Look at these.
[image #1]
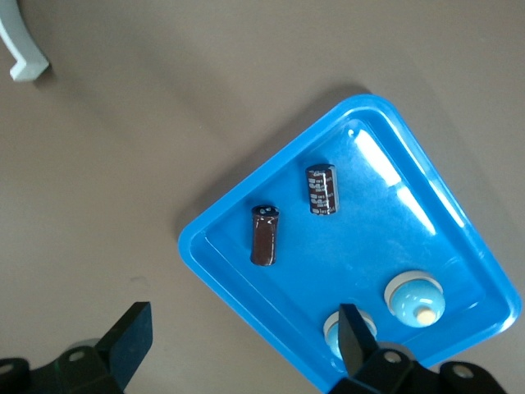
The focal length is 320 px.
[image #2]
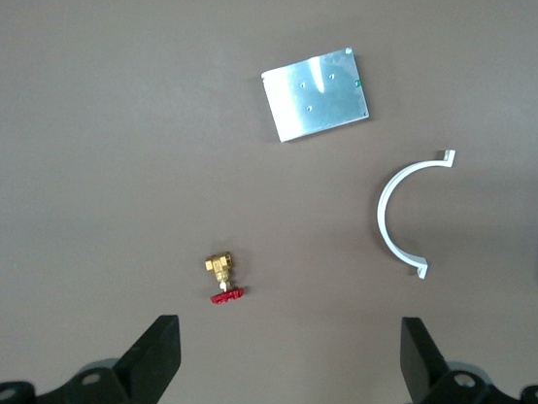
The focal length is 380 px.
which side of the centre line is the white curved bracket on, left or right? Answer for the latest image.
Right.
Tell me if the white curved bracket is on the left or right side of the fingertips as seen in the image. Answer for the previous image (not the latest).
Left.
